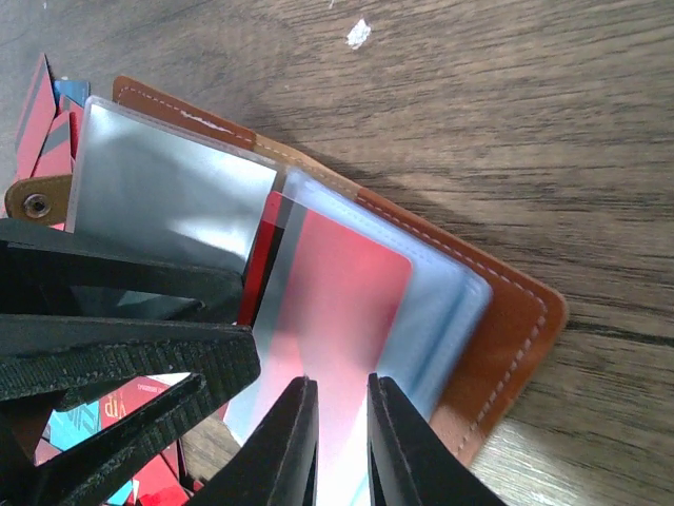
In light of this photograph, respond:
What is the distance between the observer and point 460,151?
9.9cm

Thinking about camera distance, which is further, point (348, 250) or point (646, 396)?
point (348, 250)

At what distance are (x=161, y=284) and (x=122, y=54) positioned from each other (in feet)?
0.466

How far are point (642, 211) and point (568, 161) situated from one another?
0.017 metres

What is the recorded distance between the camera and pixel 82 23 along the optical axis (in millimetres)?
231

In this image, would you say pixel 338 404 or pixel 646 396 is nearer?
pixel 646 396

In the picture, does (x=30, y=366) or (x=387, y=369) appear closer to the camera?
(x=30, y=366)

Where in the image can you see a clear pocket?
(442, 306)

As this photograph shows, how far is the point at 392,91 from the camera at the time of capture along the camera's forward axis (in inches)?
4.30

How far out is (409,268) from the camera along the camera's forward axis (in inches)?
3.89

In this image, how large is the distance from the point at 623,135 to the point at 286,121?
0.093 m

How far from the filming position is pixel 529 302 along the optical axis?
8.7cm

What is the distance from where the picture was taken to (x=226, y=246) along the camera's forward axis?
0.438ft

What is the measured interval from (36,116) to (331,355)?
0.289m

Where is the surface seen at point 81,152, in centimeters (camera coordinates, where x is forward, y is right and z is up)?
(12.6, -7.8, 3.1)

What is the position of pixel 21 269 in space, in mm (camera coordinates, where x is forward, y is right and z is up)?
(116, -90, -5)

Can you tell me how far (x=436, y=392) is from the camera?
0.097 meters

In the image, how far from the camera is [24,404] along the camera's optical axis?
10.2 cm
